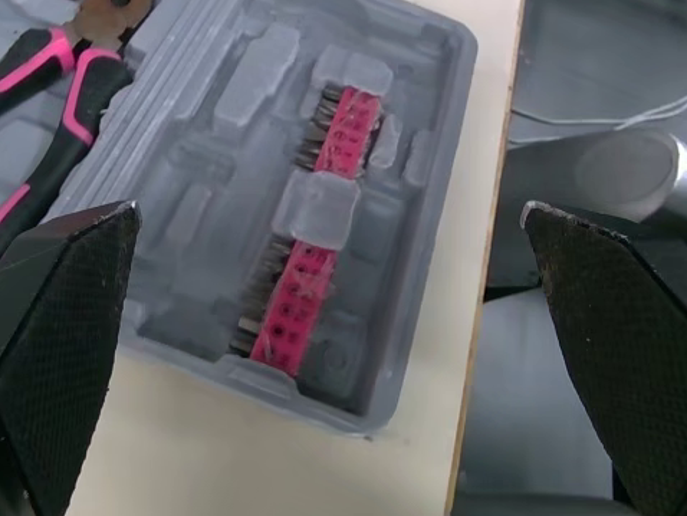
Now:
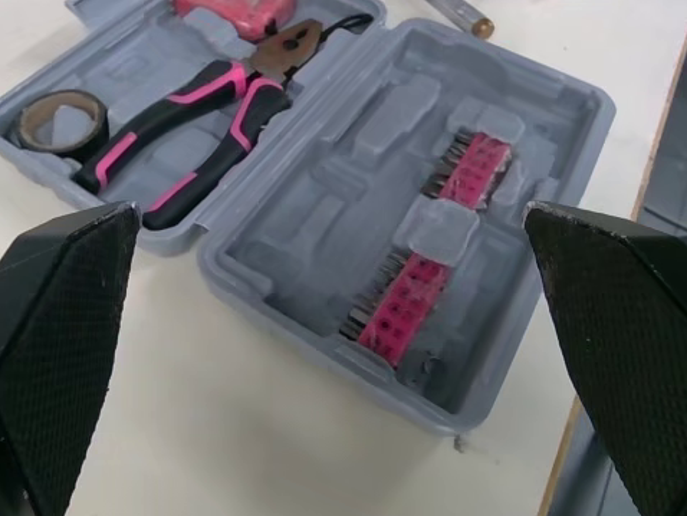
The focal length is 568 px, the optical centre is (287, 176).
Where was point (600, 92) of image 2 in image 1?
[460, 27]
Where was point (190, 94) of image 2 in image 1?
[3, 79]
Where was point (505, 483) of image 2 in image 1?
[416, 463]
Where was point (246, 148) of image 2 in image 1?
[87, 142]
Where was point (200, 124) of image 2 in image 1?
[23, 113]
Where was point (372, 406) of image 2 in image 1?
[276, 418]
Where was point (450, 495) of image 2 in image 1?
[366, 491]
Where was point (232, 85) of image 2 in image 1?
[55, 61]
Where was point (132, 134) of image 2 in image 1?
out of view
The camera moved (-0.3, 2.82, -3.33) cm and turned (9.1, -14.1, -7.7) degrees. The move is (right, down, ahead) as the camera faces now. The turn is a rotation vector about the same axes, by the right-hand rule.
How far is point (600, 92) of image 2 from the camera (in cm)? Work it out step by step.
In image 1: (460, 27)
Lens distortion: small
Without the rotation = (460, 27) rotated by (-9.1, 14.1, 7.7) degrees = (636, 145)
Parallax in y = 145 - 92 = 53 px
Pixels from centre = 145 - 176 = -31 px
Depth = (focal length · move down - pixels from centre · move ahead) / parallax = (568 · 2.82 - (-31) · (-3.33)) / 53 = (1601.76 - 103.23) / 53 = 1498.53 / 53 = 28.3 cm
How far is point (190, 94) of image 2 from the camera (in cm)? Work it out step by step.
In image 1: (3, 79)
Lens distortion: small
Without the rotation = (3, 79) rotated by (-9.1, 14.1, 7.7) degrees = (172, 150)
Parallax in y = 150 - 94 = 56 px
Pixels from centre = 150 - 176 = -26 px
Depth = (focal length · move down - pixels from centre · move ahead) / parallax = (568 · 2.82 - (-26) · (-3.33)) / 56 = (1601.76 - 86.58) / 56 = 1515.18 / 56 = 27.1 cm
